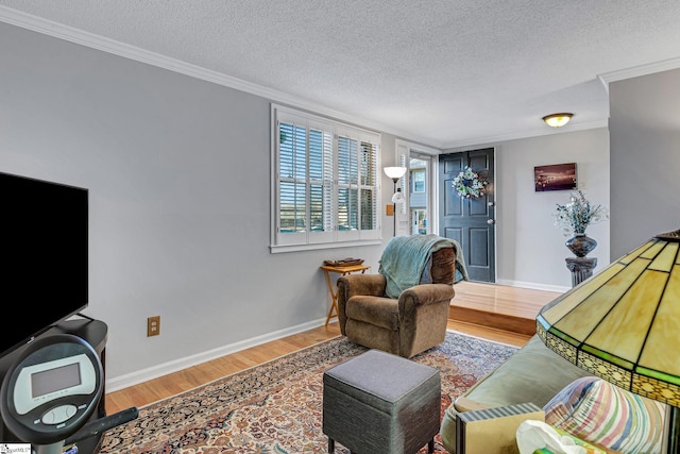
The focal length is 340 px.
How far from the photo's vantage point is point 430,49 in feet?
8.14

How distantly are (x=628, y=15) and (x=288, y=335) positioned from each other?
358 centimetres

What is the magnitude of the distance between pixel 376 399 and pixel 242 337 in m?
1.94

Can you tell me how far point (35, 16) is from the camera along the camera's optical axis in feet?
6.80

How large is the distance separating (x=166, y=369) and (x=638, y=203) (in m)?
4.05

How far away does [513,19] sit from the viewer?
2115 millimetres

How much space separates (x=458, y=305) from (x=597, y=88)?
104 inches

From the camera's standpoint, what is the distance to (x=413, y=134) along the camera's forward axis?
503cm

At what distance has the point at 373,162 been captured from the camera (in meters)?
4.45

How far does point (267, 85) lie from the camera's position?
3.16 meters

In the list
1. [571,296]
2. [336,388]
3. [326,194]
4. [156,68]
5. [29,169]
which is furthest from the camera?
[326,194]

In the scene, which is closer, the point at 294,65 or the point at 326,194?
the point at 294,65

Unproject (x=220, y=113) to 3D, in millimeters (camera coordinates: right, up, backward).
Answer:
(-1044, 993, -2961)

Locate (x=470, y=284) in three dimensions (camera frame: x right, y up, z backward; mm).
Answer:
(2048, -903, -5332)

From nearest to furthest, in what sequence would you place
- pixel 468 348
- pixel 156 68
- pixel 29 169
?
pixel 29 169 < pixel 156 68 < pixel 468 348

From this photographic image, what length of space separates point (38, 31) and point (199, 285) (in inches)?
78.1

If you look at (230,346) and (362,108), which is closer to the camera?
(230,346)

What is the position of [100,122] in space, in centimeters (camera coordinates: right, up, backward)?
(-166, 72, -235)

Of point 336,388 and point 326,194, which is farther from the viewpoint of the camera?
point 326,194

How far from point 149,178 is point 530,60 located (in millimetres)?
3086

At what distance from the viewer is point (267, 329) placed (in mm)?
3291

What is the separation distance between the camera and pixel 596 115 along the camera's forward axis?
4117 millimetres

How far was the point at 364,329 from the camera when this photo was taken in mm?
3010
